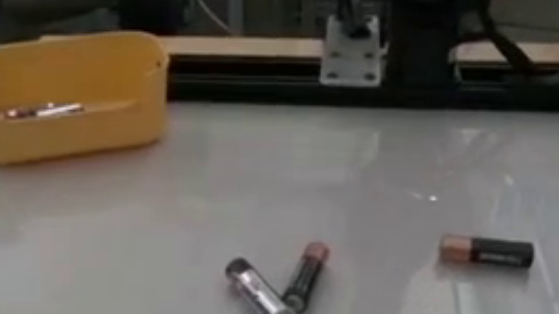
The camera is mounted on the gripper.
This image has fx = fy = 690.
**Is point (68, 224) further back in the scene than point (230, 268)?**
Yes

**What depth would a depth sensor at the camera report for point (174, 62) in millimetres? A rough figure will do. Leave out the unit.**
651

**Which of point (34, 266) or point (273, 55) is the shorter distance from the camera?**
point (34, 266)

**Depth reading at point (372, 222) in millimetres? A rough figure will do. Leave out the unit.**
423

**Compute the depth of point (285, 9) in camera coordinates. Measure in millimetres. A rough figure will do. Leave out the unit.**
3410

